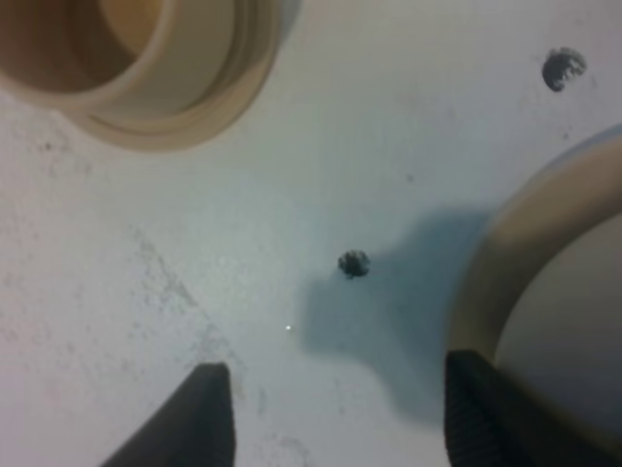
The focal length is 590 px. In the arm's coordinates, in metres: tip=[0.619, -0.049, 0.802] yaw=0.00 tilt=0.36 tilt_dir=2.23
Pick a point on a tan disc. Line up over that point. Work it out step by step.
Tan disc: at (229, 96)
Spot straight below the gripper: (352, 326)
Offset right in the image: about -0.034 m
Offset up in the image: about 0.062 m
Image right, in the arm's axes = (cos(yaw), sin(yaw)) = (cos(0.00), sin(0.00)) = (1.000, 0.000)
Image up, in the arm's axes = (-sin(yaw), cos(yaw)) = (0.000, 1.000)
Move = offset right * image right + offset up * image up = -0.034 * (1.000, 0.000) + 0.062 * (0.000, 1.000) = (-0.034, 0.062) m
Goal = tip + move = (0.619, -0.049) + (-0.034, 0.062) = (0.585, 0.013) m
Length of the move = sqrt((-0.034)^2 + 0.062^2) = 0.071 m
Already lined up (within 0.02 m)? 0.071 >= 0.02, so no
